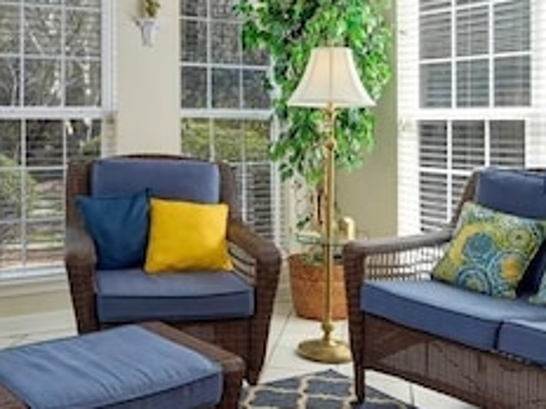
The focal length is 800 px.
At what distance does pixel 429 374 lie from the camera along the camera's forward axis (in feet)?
11.1

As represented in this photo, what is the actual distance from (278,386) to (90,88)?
6.57 ft

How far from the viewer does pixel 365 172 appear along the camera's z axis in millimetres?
5356

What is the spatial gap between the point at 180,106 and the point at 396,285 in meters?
1.99

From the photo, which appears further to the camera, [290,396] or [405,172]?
[405,172]

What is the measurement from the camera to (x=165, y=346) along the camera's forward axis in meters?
2.75

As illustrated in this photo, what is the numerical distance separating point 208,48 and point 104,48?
740 mm

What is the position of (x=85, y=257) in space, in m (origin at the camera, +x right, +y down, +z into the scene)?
(-0.83, 0.23, 3.51)

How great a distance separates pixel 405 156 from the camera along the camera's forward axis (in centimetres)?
512

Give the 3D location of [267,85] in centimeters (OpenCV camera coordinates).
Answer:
(-5, -80, 539)

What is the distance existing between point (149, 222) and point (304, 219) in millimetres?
1697

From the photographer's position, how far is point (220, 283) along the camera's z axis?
144 inches

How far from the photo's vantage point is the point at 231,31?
17.0 feet

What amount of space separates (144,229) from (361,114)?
164 centimetres

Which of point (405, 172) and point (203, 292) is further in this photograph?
point (405, 172)

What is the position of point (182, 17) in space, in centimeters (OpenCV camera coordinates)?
(-57, -117, 490)

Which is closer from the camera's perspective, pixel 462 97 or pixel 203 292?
pixel 203 292

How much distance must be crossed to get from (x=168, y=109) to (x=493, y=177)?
6.39ft

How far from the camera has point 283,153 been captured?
196 inches

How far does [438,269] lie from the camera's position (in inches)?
146

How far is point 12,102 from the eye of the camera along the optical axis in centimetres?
432
